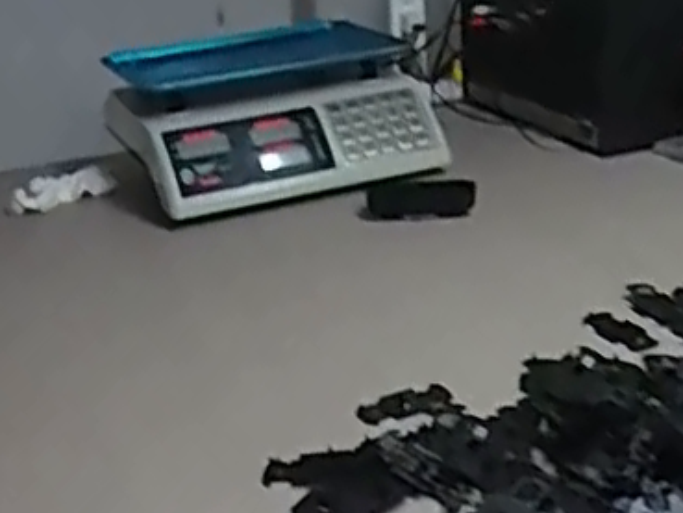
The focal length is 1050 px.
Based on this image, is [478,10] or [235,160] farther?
[478,10]

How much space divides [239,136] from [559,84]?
15.31 inches

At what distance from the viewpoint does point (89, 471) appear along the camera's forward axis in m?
0.590

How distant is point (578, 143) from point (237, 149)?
398mm

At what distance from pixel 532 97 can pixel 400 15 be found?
0.225 meters

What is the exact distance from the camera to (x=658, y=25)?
119.7cm

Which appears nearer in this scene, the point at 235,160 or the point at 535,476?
the point at 535,476

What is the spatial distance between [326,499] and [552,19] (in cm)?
78.9

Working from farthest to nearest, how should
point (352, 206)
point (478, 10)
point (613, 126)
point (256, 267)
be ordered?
point (478, 10), point (613, 126), point (352, 206), point (256, 267)

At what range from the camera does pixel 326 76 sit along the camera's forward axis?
4.027 ft

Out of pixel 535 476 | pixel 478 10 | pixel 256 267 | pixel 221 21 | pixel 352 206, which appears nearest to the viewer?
pixel 535 476

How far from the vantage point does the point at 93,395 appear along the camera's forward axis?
0.685 m

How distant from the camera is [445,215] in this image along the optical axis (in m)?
1.062

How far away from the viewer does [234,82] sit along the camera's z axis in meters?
1.164

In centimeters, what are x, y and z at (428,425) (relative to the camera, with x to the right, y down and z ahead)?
(5.6, 10.9, 67.9)

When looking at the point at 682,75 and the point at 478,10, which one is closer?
the point at 682,75

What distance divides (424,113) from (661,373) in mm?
553

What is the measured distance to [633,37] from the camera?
118.7 centimetres

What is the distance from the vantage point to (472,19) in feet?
4.617

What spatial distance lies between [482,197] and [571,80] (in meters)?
0.257

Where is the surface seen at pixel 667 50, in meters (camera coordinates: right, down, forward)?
(0.373, -0.235, 1.211)

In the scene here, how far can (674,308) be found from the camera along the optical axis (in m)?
0.819

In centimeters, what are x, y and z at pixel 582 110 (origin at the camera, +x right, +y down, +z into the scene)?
(27.6, -16.8, 121.4)
